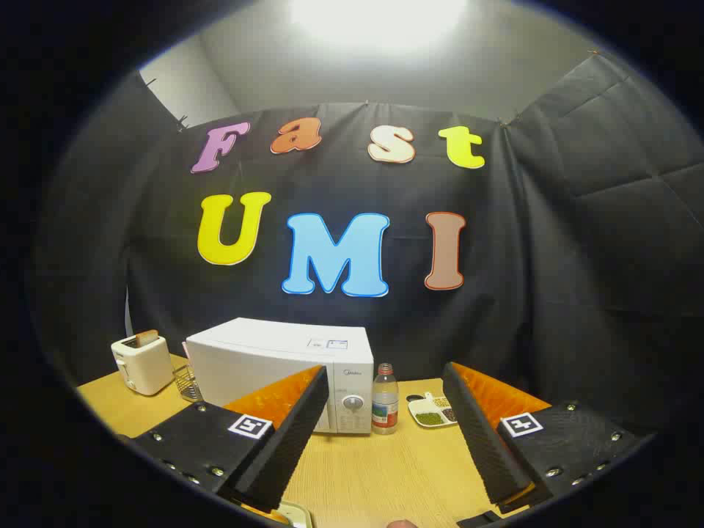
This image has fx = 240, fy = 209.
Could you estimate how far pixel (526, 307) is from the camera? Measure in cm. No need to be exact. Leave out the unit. 64
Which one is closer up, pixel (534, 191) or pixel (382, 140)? pixel (534, 191)
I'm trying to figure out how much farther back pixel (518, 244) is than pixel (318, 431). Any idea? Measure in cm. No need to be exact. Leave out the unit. 29
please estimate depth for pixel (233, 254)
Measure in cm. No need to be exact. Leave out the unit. 79
